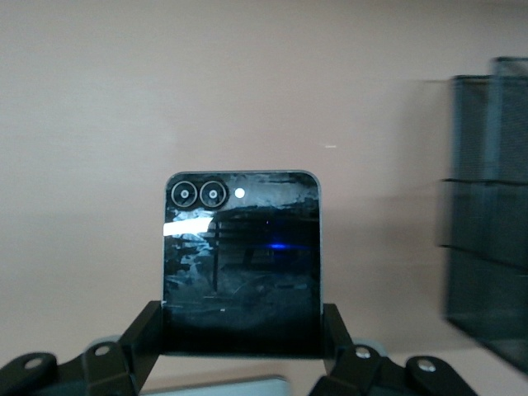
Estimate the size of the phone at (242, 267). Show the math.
Real span ≈ 8.4 cm
Opposite edges: (241, 354), (245, 172)
Apparent span = √((245 − 241)² + (354 − 172)²) = 182 px
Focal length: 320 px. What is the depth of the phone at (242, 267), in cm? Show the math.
Distance from the camera = focal length × real span ÷ apparent span = 320 × 8.4 ÷ 182 = 14.8 cm
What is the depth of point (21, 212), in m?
0.368
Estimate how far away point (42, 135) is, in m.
0.365
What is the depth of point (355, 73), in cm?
40.0
